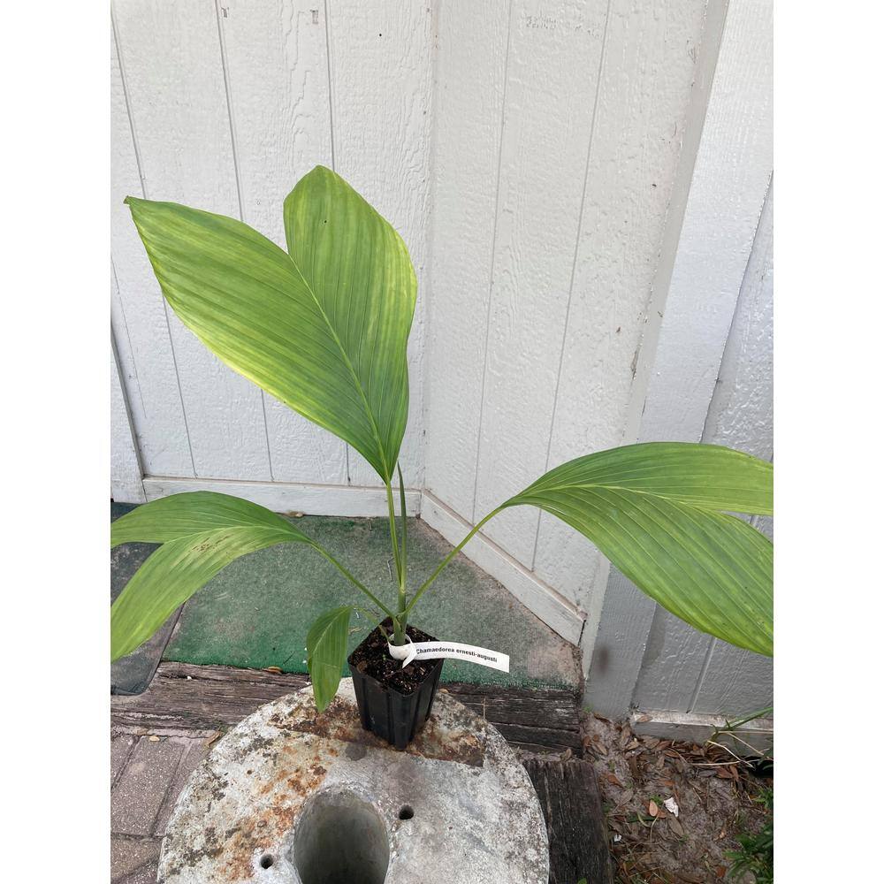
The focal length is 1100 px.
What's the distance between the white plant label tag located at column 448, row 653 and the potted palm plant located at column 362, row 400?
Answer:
Straight line: 0.258 m.
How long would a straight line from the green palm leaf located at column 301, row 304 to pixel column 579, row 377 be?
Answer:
Around 0.569 m, point to point.
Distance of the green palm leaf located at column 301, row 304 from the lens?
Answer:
Close to 0.995 m.
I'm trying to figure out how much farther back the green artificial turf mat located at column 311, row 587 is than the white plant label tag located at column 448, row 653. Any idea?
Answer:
Close to 0.752 m.
